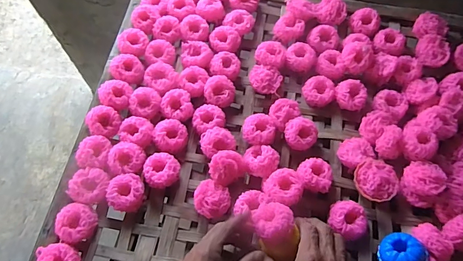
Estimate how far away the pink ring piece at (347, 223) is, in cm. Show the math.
Edge pixels: (347, 200), (347, 241)
Physical size ≈ 5.8 cm
Size in the image = 241 - 200 = 41 px
Focal length ≈ 360 px
Depth = focal length · physical size / size in the image = 360 · 5.8 / 41 = 50.9 cm
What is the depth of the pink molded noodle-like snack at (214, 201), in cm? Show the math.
Edge pixels: (210, 178), (210, 219)
Physical size ≈ 5.9 cm
Size in the image = 219 - 178 = 41 px
Depth = focal length · physical size / size in the image = 360 · 5.9 / 41 = 51.8 cm
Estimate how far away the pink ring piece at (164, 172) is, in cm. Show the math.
Edge pixels: (142, 170), (180, 169)
Physical size ≈ 5.7 cm
Size in the image = √((180 - 142)² + (170 - 169)²) = 38 px
Depth = focal length · physical size / size in the image = 360 · 5.7 / 38 = 54.0 cm
